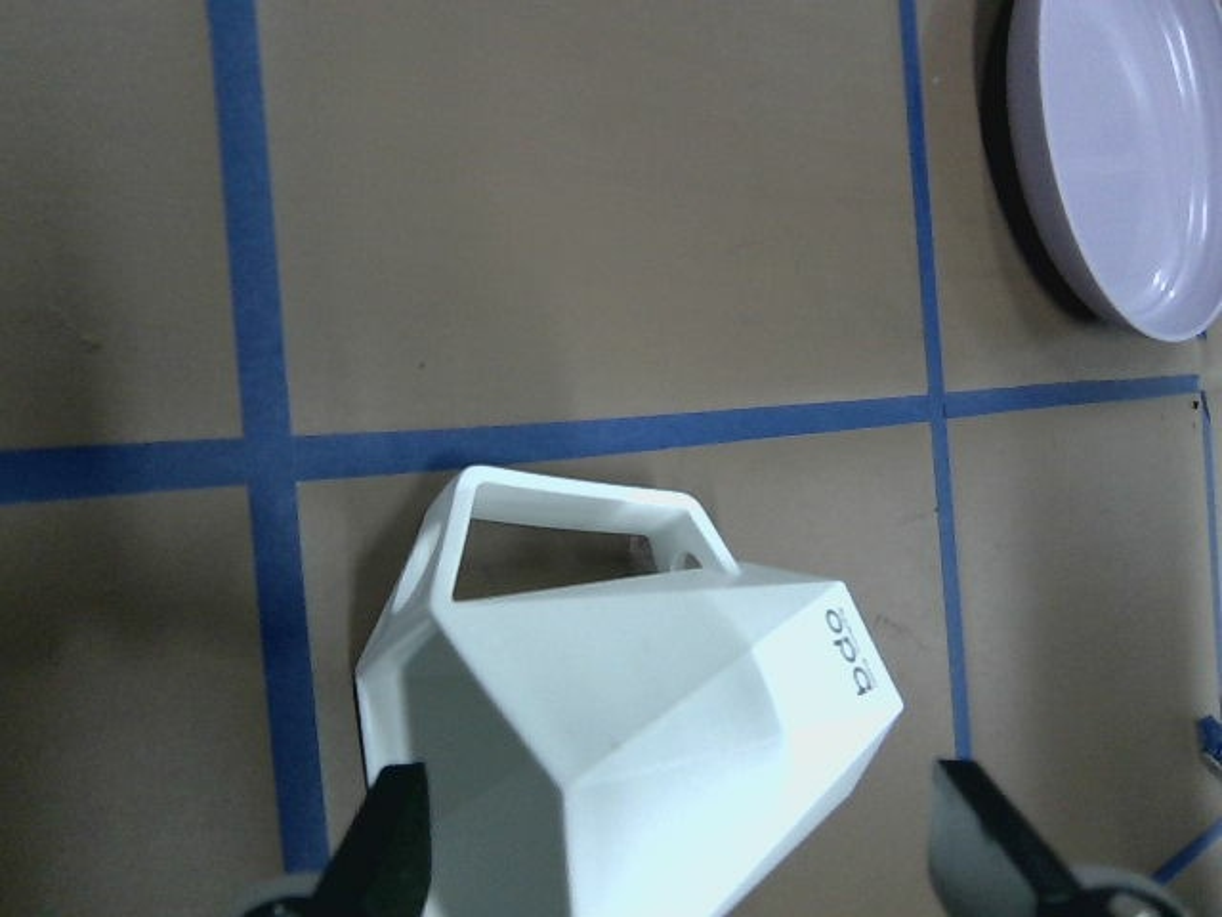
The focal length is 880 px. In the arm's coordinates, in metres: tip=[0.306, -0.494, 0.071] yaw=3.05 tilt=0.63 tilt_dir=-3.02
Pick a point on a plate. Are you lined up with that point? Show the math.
Plate: pixel (1114, 85)
Where the gripper would land if it went straight down: (684, 779)
Error right in the image ≈ 0.319 m
Error up in the image ≈ 0.234 m
Image right, in the arm's axes = (cos(yaw), sin(yaw)) = (cos(3.05), sin(3.05)) = (-0.996, 0.091)
Image up, in the arm's axes = (-sin(yaw), cos(yaw)) = (-0.091, -0.996)
Move = error right * image right + error up * image up = 0.319 * (-0.996, 0.091) + 0.234 * (-0.091, -0.996) = (-0.339, -0.204) m
Target = tip + move = (0.306, -0.494) + (-0.339, -0.204) = (-0.033, -0.698) m
Length of the move = sqrt((-0.339)^2 + (-0.204)^2) = 0.396 m
Lined up (within 0.02 m)? 0.396 >= 0.02, so no
